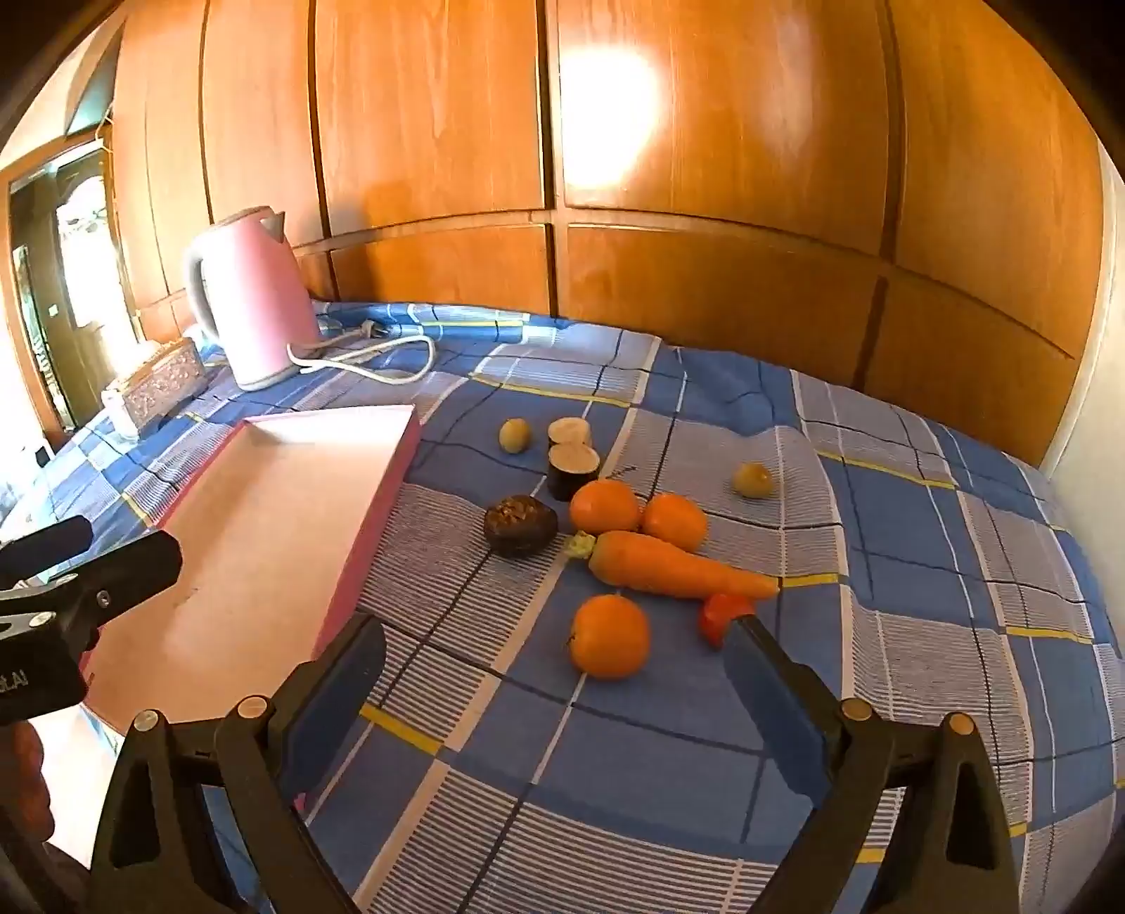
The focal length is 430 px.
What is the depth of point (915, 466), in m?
0.303
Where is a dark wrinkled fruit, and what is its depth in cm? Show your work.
Pixel: (521, 525)
Edge pixels: (484, 532), (557, 518)
Span in pixels = √((557 − 484)² + (532 − 518)²) = 74 px
Physical span ≈ 4.3 cm
Depth = focal length × physical span ÷ span in pixels = 430 × 4.3 ÷ 74 = 25.0 cm
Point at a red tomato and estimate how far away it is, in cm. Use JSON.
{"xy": [721, 607], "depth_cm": 19.9}
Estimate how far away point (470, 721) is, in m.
0.173
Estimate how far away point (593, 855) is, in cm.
12.4
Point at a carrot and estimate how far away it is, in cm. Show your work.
Pixel: (623, 560)
Edge pixels: (668, 596), (676, 547)
Span in pixels = √((676 − 668)² + (596 − 547)²) = 50 px
Physical span ≈ 2.6 cm
Depth = focal length × physical span ÷ span in pixels = 430 × 2.6 ÷ 50 = 22.4 cm
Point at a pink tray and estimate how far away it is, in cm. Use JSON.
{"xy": [279, 522], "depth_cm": 27.1}
